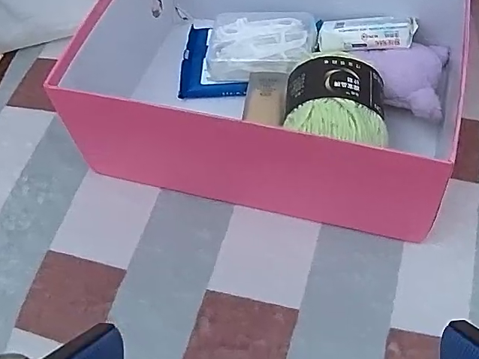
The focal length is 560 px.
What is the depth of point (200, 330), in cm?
37.8
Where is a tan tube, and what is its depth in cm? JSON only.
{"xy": [264, 103], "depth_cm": 44.2}
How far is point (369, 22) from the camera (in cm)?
45.4
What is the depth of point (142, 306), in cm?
38.8
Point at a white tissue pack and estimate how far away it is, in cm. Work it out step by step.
Location: (366, 34)
Edge pixels: (317, 37), (416, 31)
Apparent size = sqrt((416 - 317)^2 + (37 - 31)^2) = 99 px
Actual size: about 8.4 cm
Distance = focal length * actual size / apparent size = 560 * 8.4 / 99 = 47.5 cm
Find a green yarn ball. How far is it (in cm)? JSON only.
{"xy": [336, 111], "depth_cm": 38.3}
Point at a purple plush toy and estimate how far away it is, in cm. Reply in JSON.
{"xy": [419, 85], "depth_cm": 43.2}
